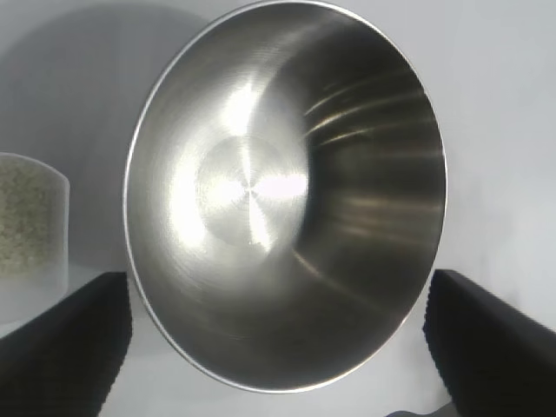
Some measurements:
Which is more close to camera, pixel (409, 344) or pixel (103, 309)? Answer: Pixel (103, 309), by the look of it.
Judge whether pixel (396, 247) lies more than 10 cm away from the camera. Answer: yes
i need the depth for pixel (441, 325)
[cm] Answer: I'd say 11.3 cm.
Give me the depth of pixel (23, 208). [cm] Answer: 25.2 cm from the camera.
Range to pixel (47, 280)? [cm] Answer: Depth: 27.0 cm.
